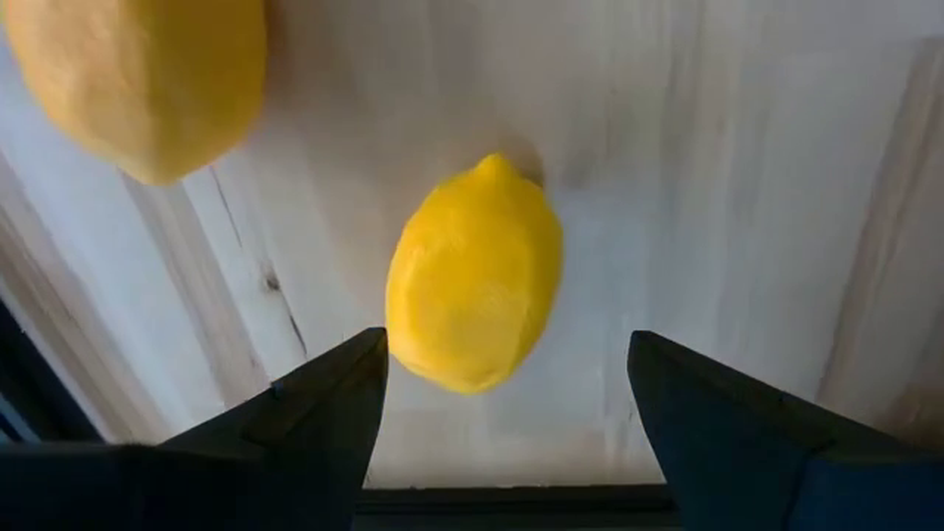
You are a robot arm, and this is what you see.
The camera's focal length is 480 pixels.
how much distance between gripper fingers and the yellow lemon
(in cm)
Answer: 2.0 cm
